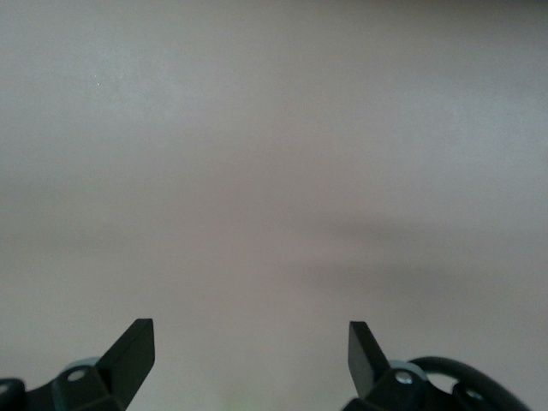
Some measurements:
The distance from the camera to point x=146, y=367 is 14.0 centimeters.
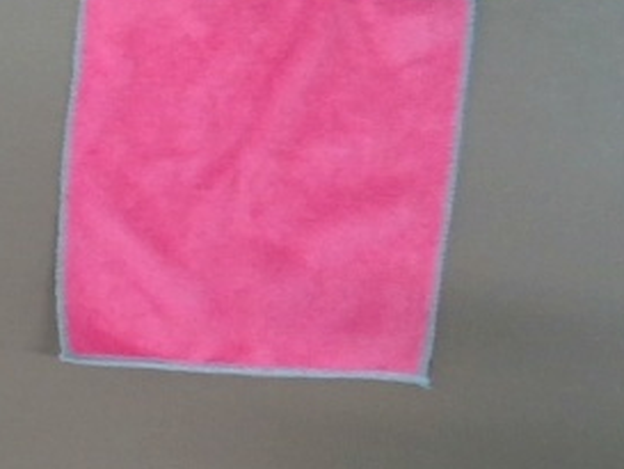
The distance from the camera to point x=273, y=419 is 55.9 centimeters.
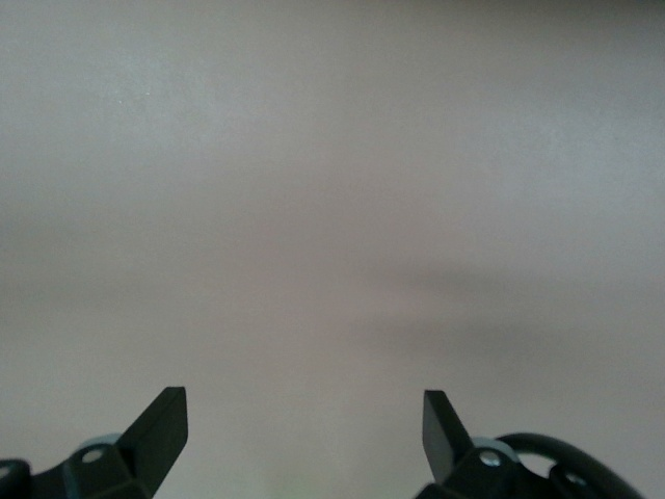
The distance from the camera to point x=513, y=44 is 52.5 centimeters.
